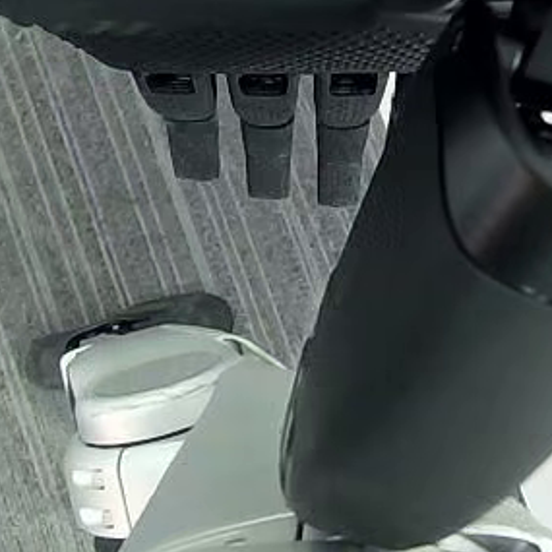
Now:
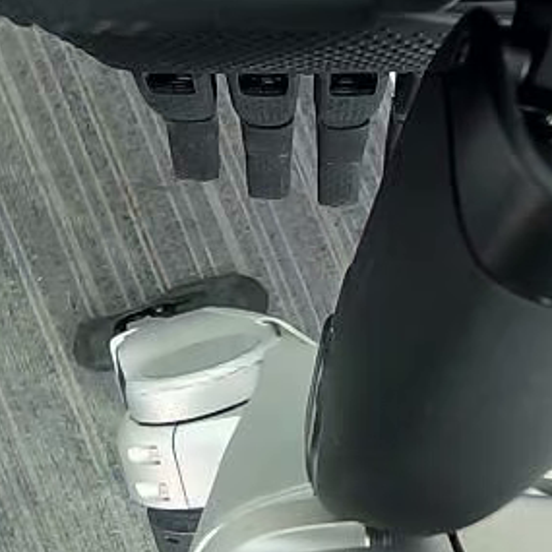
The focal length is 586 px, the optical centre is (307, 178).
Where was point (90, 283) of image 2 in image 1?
[47, 297]
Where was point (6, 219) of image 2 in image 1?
out of view
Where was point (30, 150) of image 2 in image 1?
out of view
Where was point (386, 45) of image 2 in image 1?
on the gripper
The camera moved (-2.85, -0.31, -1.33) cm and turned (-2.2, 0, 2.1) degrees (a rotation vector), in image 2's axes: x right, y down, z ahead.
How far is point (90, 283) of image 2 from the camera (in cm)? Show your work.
In image 1: (47, 297)
Lens distortion: small
Corrected for the turn = (47, 297) rotated by (2.2, 0, -2.1) degrees = (53, 283)
Parallax in x = 53 − 90 = -37 px
Pixels from centre = 53 − 307 = -254 px
Depth = (focal length × move right − pixels from centre × move ahead) ÷ parallax = (586 × (-2.85) − (-254) × (-1.33)) ÷ (-37) = (-1670.1 − 337.82) ÷ (-37) = -2007.92 ÷ (-37) = 54.3 cm
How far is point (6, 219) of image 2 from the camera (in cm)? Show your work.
In image 1: out of view, so can't triangulate
Estimated depth ≈ 53.0 cm
